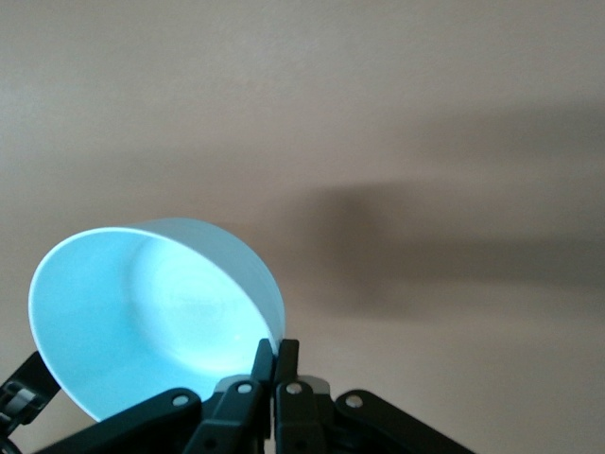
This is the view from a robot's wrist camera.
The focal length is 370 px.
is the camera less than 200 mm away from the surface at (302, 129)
nope
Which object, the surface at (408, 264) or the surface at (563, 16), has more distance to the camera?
the surface at (408, 264)
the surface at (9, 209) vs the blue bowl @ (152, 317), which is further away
I'd go with the surface at (9, 209).
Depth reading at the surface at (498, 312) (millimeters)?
It's 287 mm away.
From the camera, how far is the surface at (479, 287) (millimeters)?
I'd say 284 mm.
